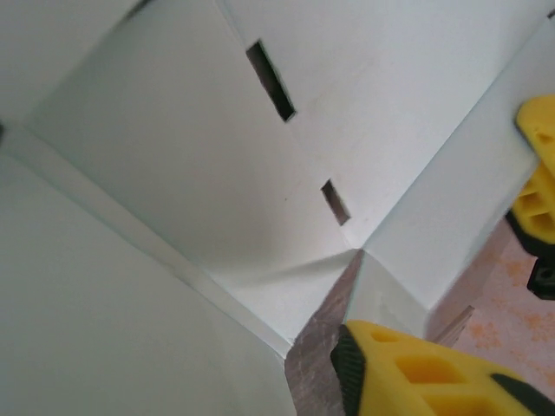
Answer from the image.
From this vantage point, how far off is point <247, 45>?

approx. 75 millimetres

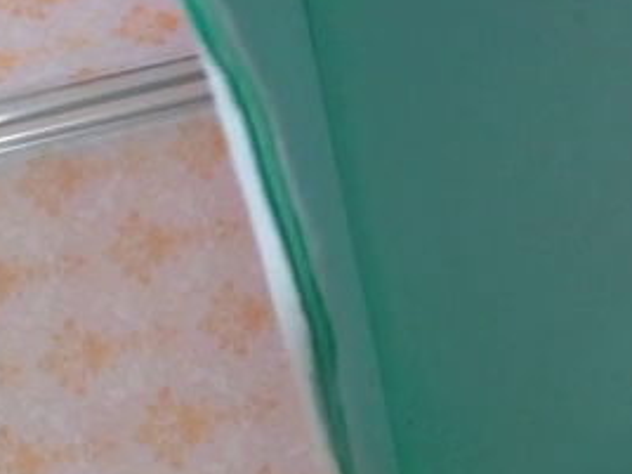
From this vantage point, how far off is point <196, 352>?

approx. 710 millimetres

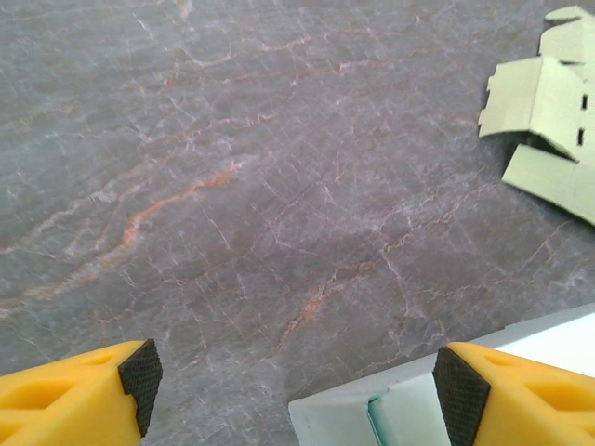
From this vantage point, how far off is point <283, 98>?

approx. 281 millimetres

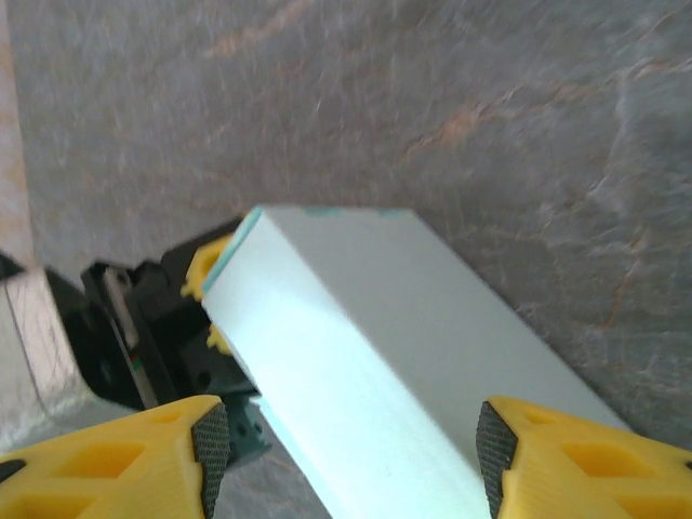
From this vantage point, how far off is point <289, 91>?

approx. 240 millimetres

